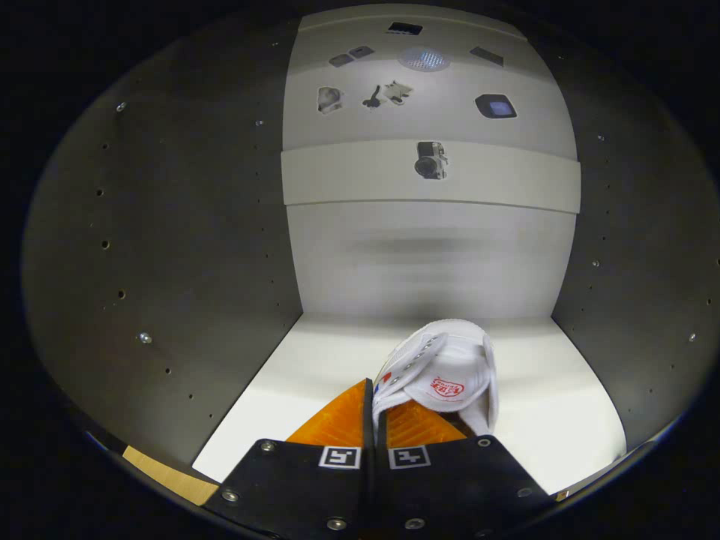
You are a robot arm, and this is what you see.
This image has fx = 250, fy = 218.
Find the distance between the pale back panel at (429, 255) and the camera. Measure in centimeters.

26.0 cm

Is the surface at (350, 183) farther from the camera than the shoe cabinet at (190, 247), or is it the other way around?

the surface at (350, 183)

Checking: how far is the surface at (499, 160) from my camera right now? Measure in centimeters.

20.1 cm

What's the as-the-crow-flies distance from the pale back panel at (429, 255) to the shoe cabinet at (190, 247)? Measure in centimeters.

22.7 cm

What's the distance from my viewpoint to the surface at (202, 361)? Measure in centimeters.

14.6 cm

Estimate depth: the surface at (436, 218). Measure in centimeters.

24.2 cm

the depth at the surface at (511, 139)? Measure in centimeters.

18.8 cm

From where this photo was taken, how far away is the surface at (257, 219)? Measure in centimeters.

22.5 cm

